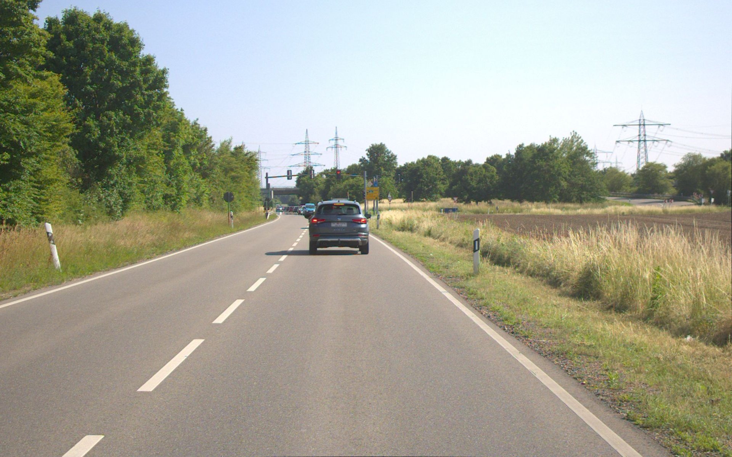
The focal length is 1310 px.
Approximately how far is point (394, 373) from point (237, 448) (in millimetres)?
3718

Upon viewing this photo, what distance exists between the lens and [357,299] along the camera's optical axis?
2023 centimetres

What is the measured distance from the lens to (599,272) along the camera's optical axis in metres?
22.8

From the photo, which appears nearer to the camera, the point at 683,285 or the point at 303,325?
the point at 303,325

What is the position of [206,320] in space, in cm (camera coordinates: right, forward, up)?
(-201, 1666, -122)

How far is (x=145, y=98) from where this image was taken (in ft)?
173

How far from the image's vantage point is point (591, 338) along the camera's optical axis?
48.8 ft

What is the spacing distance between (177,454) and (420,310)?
10727 millimetres

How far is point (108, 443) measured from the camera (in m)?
8.20

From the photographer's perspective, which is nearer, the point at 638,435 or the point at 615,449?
the point at 615,449

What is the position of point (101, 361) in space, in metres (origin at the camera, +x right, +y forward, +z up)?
(-2.45, 12.24, -1.28)

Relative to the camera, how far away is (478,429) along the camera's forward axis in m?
8.74

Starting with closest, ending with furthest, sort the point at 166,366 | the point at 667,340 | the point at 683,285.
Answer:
the point at 166,366, the point at 667,340, the point at 683,285

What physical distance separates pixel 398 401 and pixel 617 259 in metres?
13.2

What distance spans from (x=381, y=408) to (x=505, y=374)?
90.8 inches

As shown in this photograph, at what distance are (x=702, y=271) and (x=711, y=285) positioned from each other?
0.25 metres

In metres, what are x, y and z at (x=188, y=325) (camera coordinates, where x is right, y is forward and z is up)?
(-2.14, 15.95, -1.23)

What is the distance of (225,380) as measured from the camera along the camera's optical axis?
436 inches

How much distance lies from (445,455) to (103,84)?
45407mm

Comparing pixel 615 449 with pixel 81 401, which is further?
pixel 81 401

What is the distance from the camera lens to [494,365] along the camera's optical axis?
12.4 metres

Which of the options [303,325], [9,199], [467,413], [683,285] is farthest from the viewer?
[9,199]

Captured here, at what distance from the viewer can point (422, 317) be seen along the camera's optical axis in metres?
17.2
